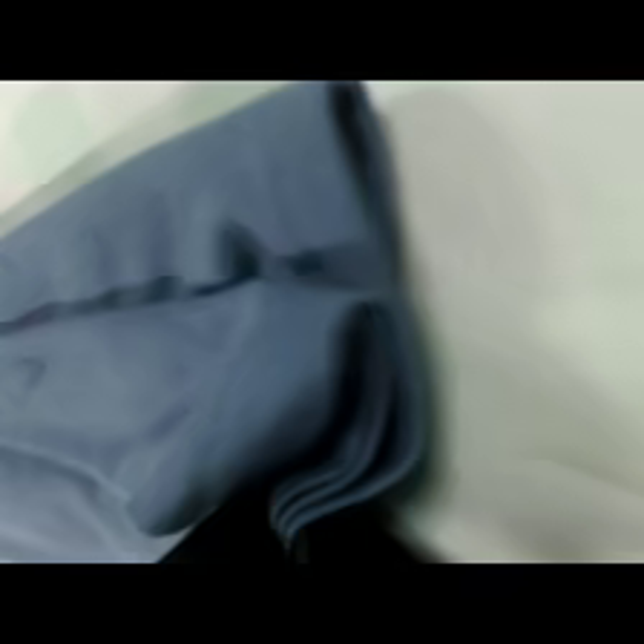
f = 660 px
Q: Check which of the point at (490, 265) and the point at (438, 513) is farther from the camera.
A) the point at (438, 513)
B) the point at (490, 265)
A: A)
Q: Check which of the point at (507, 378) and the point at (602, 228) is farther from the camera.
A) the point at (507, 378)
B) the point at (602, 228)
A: A)
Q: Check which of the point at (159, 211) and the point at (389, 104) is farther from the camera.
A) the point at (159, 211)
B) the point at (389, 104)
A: A)
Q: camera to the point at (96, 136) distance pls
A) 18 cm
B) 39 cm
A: A)
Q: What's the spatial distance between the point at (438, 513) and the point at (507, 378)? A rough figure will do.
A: 4 cm
